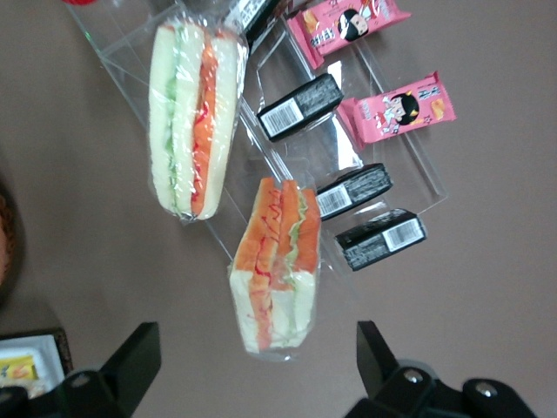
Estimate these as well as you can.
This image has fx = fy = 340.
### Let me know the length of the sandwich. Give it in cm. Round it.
14 centimeters

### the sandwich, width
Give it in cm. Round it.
5 centimeters

